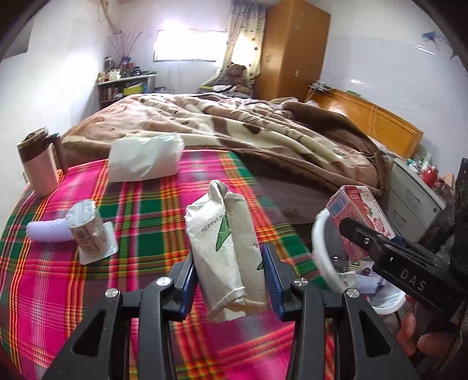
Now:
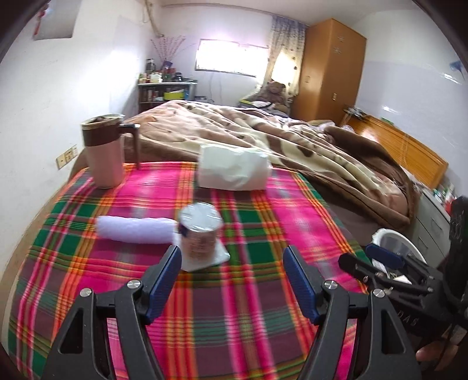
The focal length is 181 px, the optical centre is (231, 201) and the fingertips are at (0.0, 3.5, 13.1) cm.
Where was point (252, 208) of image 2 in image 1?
[157, 197]
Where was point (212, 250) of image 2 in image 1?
[97, 244]
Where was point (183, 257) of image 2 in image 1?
[80, 251]
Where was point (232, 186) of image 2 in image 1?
[139, 177]
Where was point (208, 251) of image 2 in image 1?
[91, 245]
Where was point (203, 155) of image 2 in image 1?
[112, 150]
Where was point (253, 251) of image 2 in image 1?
[143, 243]
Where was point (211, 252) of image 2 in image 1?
[96, 246]
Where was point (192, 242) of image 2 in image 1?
[75, 237]
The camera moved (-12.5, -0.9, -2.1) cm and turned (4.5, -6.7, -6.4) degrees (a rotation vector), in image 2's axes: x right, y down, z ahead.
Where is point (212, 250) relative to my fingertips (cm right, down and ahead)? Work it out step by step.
Match in image 1: (97, 244)
Lens distortion: too large to triangulate
Depth by eye ≈ 20.1 cm
Right of the camera ≈ -2.2 cm
Down from the camera ≈ 5.6 cm
Offset = (right, down, depth) - fingertips = (-2.2, 5.6, 20.1) - (0.0, 3.5, 13.1) = (-2.2, 2.1, 7.0) cm
Between the fingers? no
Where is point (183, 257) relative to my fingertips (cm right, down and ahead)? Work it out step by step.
Match in image 1: (80, 251)
Lens distortion: too large to triangulate
Depth by eye ≈ 20.6 cm
Right of the camera ≈ -5.8 cm
Down from the camera ≈ 6.7 cm
Offset = (right, down, depth) - fingertips = (-5.8, 6.7, 20.6) - (0.0, 3.5, 13.1) = (-5.8, 3.2, 7.5) cm
Between the fingers? no
